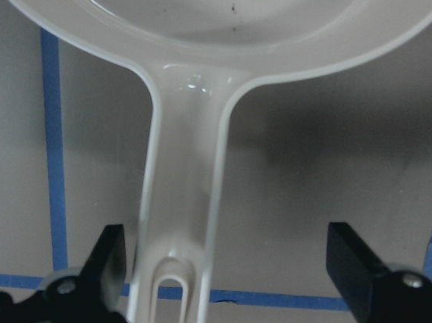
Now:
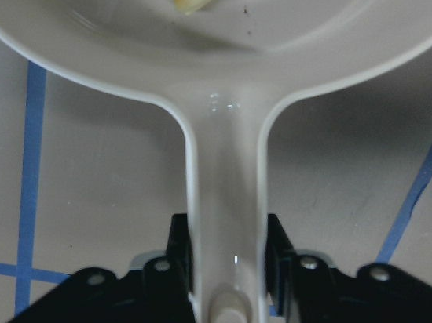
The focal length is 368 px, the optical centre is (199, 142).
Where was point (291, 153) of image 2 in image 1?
[313, 120]
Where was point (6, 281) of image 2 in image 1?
hidden
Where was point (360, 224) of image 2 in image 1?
[405, 190]
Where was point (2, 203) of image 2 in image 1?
[33, 213]
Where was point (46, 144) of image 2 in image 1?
[68, 146]
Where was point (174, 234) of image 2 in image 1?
on the gripper
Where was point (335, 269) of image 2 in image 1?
on the gripper
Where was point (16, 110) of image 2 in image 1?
[36, 115]
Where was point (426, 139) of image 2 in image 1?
out of view
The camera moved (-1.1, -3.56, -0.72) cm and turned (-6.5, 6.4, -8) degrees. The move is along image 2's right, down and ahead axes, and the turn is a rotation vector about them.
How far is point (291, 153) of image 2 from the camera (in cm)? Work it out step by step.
Match in image 1: (313, 120)
Lens distortion: small
Corrected for the turn = (313, 120) rotated by (6.5, -6.4, 8) degrees = (275, 92)
Disparity in y = 92 - 153 = -61 px
Pixels from centre = 92 - 142 = -50 px
Depth = (focal length * move down - pixels from centre * move ahead) / disparity = (368 * (-3.56) - (-50) * (-0.72)) / (-61) = (-1310.08 - 36) / (-61) = -1346.08 / (-61) = 22.1 cm
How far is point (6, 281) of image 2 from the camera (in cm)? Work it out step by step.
Match in image 1: hidden, so can't triangulate
Depth ~ 24.8 cm
